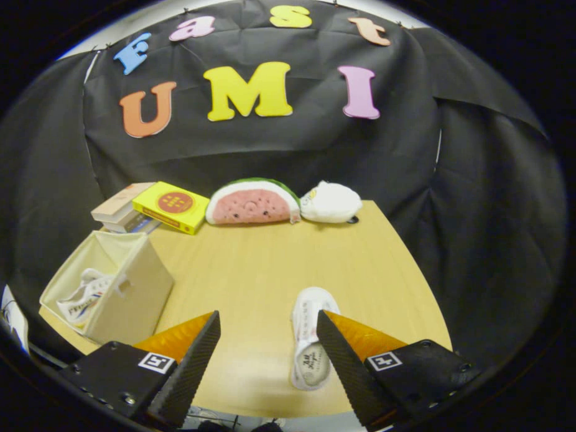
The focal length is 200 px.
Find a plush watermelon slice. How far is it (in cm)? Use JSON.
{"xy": [253, 202], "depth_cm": 59.7}
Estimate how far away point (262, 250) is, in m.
0.538
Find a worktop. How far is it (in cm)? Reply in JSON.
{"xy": [255, 266], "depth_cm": 48.4}
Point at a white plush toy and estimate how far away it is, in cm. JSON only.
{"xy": [330, 202], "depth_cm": 57.8}
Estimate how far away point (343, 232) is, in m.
0.590
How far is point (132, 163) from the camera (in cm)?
77.9
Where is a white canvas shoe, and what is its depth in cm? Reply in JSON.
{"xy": [310, 339], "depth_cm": 22.9}
